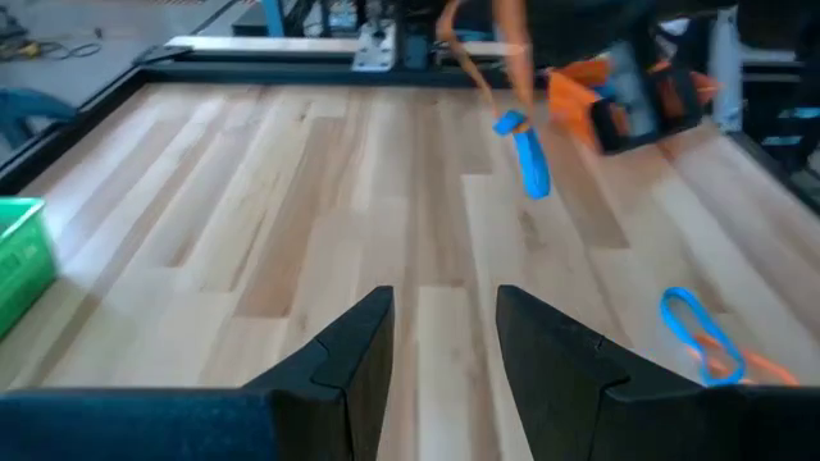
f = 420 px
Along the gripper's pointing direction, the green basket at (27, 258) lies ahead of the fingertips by 153 mm.
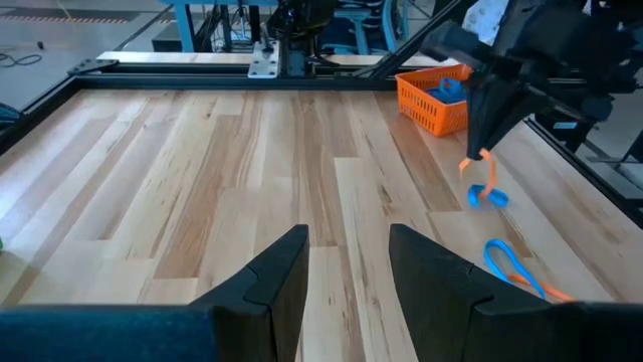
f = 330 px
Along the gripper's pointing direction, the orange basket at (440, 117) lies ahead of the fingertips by 348 mm.
